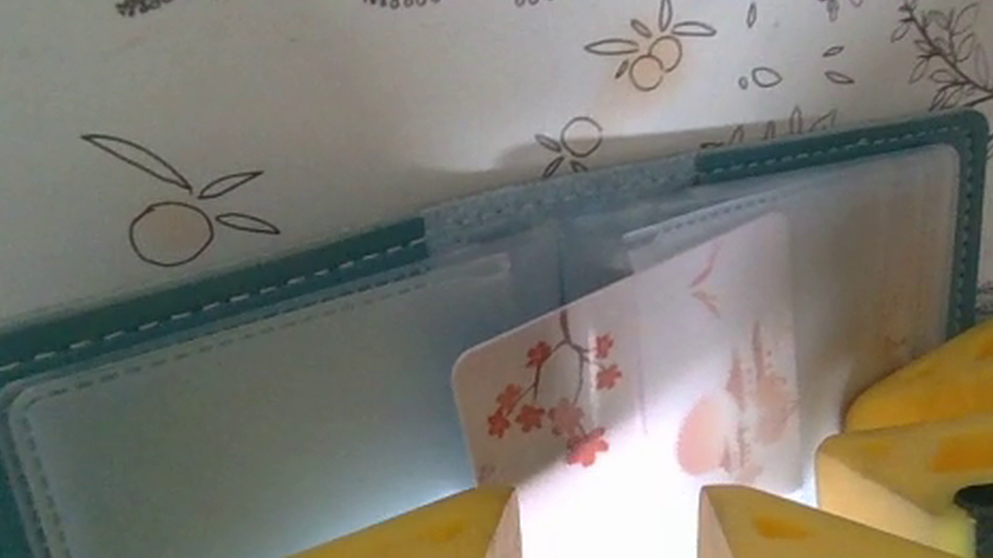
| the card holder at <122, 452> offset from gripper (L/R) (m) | left 0.06 |
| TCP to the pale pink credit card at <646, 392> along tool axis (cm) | 2 |
